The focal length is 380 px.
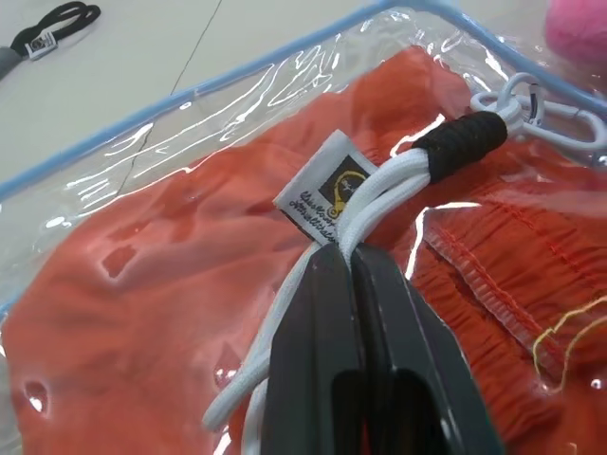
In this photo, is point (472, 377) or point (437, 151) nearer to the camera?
point (472, 377)

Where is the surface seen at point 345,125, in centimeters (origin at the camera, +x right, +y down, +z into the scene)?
(1.4, -3.4, 12.4)

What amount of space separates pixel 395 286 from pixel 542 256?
0.042 m

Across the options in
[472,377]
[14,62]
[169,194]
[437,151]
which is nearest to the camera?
[472,377]

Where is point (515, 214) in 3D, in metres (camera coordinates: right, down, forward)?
(0.055, -0.004, 0.097)

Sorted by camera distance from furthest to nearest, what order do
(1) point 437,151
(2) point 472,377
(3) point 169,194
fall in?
(3) point 169,194 → (1) point 437,151 → (2) point 472,377

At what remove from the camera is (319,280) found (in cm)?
7.2

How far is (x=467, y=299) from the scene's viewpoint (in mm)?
91

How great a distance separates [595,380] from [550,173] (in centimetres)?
5.6

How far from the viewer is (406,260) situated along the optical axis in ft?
0.326

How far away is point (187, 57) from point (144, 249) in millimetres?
241

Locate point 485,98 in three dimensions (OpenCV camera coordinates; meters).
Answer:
(0.062, -0.045, 0.127)

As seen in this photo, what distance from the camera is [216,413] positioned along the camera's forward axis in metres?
0.082

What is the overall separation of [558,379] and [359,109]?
0.093 meters

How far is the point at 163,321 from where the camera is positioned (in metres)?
0.109

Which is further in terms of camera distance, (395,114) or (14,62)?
(14,62)

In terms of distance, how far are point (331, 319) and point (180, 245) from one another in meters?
0.070

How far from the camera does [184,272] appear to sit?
0.375 feet

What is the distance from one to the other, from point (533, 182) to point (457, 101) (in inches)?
1.45

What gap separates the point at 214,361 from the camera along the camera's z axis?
0.098 meters

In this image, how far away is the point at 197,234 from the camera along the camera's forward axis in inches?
4.64

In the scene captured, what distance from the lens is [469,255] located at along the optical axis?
94mm
